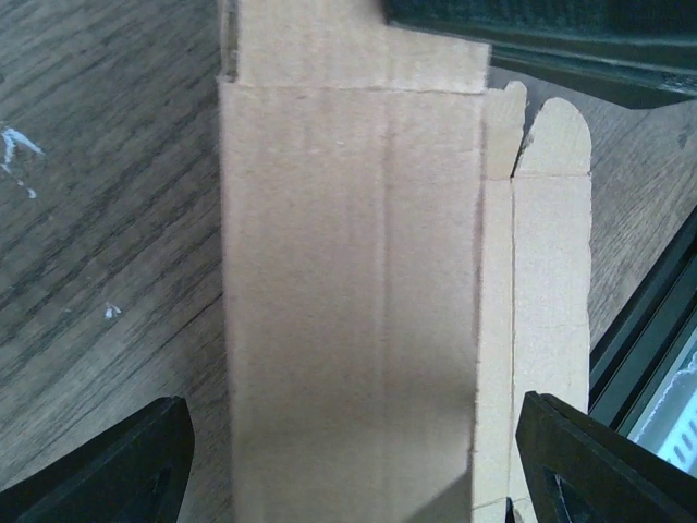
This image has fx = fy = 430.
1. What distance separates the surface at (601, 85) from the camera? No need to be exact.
10 centimetres
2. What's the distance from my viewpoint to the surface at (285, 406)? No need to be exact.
8 centimetres
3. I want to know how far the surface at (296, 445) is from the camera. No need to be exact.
8 centimetres
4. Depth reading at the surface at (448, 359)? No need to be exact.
8 centimetres
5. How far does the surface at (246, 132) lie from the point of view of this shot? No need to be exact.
7 centimetres
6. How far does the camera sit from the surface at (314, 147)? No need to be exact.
7 centimetres
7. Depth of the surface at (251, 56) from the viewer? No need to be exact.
7 centimetres
